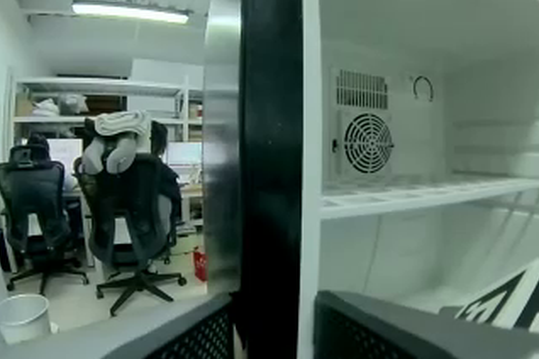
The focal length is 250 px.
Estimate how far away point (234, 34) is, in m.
0.092
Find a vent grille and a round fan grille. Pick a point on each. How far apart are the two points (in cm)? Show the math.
Vent grille: pixel (358, 90), depth ≈ 33.5 cm
Round fan grille: pixel (370, 144), depth ≈ 32.9 cm
Gap in the image plane ≈ 7.7 cm
Depth gap = 33.5 - 32.9 = 0.6 cm
Distance = √(gap in the image plane² + depth gap²) = √(7.7² + 0.6²) = 7.7 cm
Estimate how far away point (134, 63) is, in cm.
334.0
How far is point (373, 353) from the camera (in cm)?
6.2
